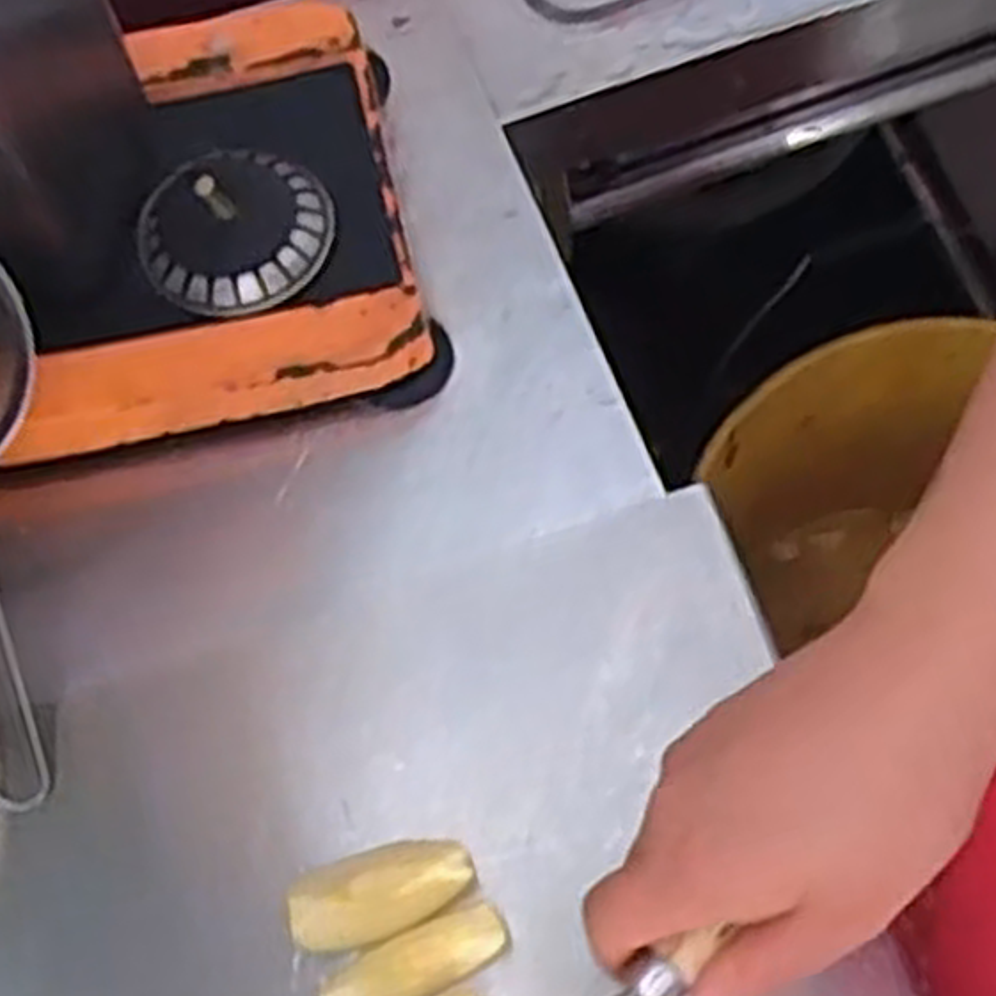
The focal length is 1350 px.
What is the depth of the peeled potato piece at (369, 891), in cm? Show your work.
Opposite edges: (288, 929), (472, 860)
True size ~ 6.6 cm
Apparent size = sqrt((472 - 288)**2 + (929 - 860)**2) = 197 px
Depth = focal length * true size / apparent size = 1350 * 6.6 / 197 = 45.2 cm
